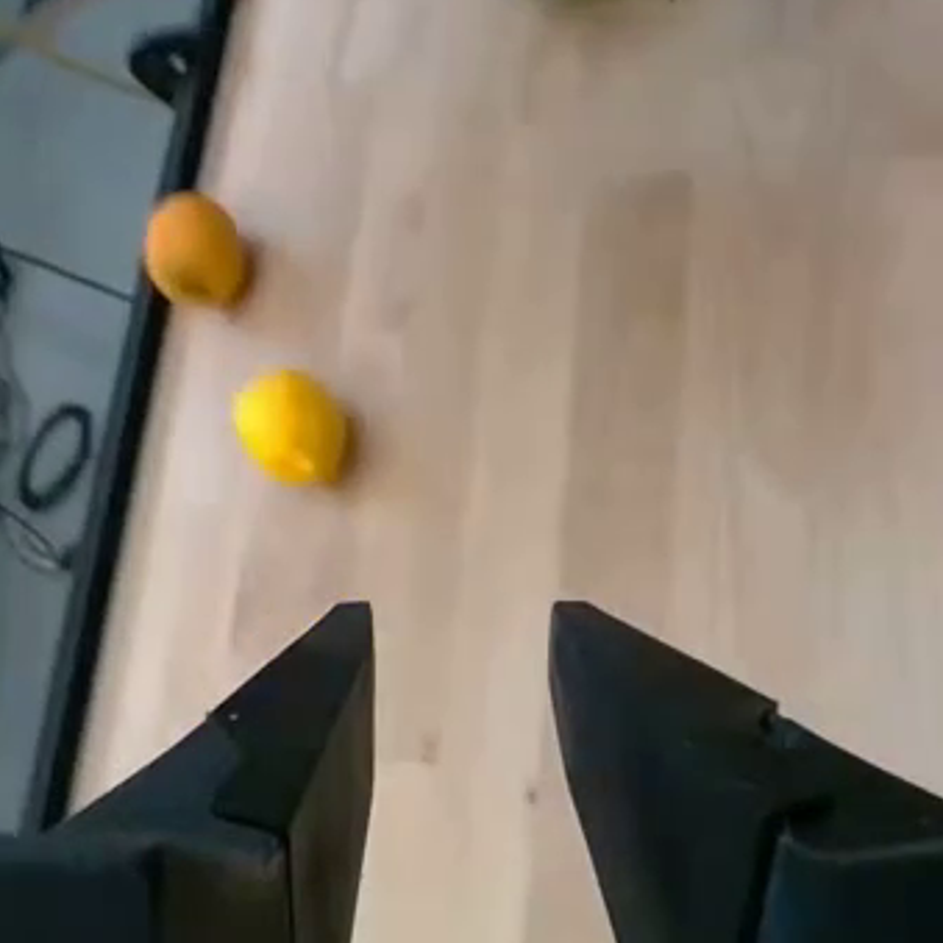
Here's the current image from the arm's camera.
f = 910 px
Right or left: which way to slide the gripper toward the yellow lemon located at (293, 426)?
Options: right | left
left

Give me the range from the camera to the yellow lemon located at (293, 426).
Options: 20.7 cm | 42.5 cm
42.5 cm

